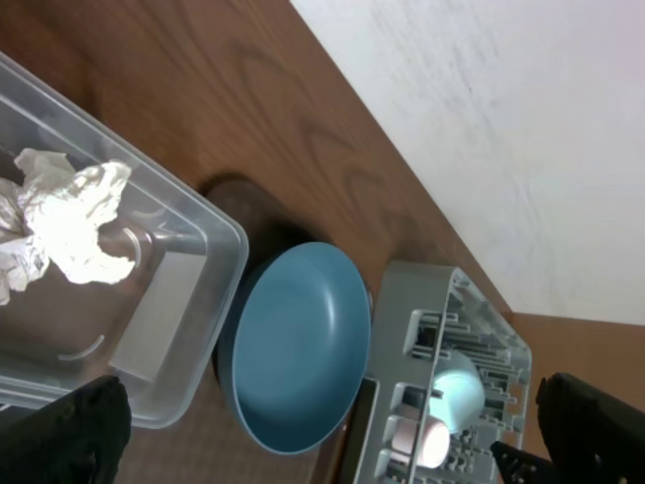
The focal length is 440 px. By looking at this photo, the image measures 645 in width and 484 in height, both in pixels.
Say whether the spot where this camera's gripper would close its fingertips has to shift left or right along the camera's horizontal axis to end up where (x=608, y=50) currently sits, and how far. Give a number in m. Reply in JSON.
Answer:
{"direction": "right", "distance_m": 0.272}

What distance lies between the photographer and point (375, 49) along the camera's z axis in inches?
19.49

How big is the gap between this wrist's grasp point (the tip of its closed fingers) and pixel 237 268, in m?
0.20

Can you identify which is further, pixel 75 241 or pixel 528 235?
pixel 528 235

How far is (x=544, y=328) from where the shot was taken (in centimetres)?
108.8

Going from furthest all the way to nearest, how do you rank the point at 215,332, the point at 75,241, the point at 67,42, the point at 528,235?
1. the point at 528,235
2. the point at 67,42
3. the point at 215,332
4. the point at 75,241

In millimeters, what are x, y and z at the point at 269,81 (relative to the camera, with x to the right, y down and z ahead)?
(-54, -164, 448)

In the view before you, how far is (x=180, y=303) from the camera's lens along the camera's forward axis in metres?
0.30

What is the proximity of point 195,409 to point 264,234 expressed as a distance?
6.74 inches

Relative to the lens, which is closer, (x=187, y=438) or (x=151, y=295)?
(x=151, y=295)

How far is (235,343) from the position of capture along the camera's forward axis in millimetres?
354

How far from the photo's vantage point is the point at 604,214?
644mm

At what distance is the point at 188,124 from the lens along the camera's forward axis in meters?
0.38

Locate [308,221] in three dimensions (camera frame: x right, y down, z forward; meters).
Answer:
(-0.016, -0.024, 0.497)

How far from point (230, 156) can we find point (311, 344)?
0.738ft

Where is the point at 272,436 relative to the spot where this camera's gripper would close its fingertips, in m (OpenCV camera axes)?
(-0.048, 0.146, 0.308)

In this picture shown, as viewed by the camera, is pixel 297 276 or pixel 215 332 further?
pixel 297 276

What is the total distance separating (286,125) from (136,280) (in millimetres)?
227

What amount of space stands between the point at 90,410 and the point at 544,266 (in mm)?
917

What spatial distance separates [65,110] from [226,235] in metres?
0.12

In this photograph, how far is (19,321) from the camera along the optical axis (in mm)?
278

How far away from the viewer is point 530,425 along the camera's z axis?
99.3 cm

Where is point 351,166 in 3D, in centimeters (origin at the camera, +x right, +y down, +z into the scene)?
(3.7, -9.7, 56.0)

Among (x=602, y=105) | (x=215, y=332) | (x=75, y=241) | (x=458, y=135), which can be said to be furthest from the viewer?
(x=458, y=135)

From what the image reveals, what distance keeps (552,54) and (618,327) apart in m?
0.82

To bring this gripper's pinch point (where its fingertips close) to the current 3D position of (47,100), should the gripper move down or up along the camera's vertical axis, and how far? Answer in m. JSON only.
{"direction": "up", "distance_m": 0.101}

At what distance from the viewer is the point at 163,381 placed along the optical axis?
26.7 cm
